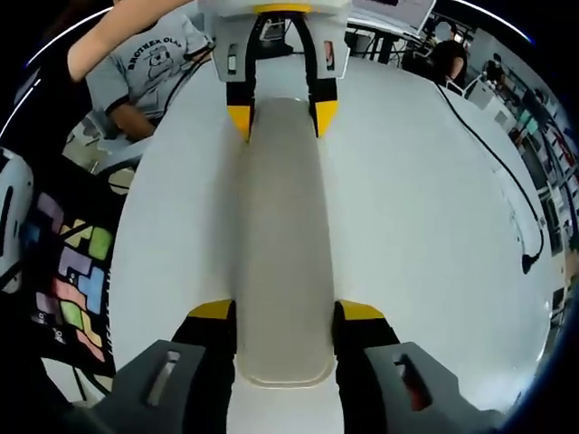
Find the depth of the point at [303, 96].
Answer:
Looks like 22.1 cm.
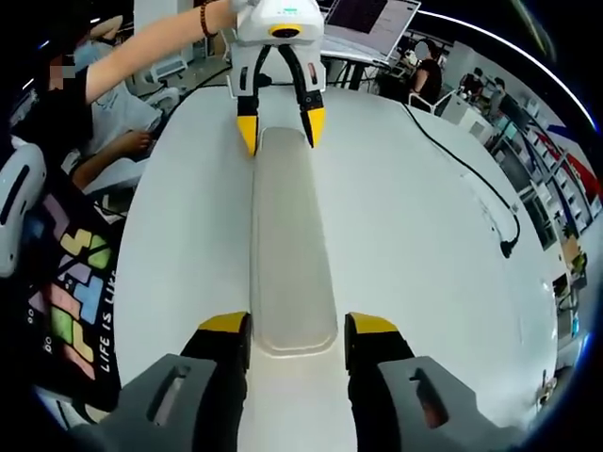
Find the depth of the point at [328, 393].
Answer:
Looks like 11.6 cm.
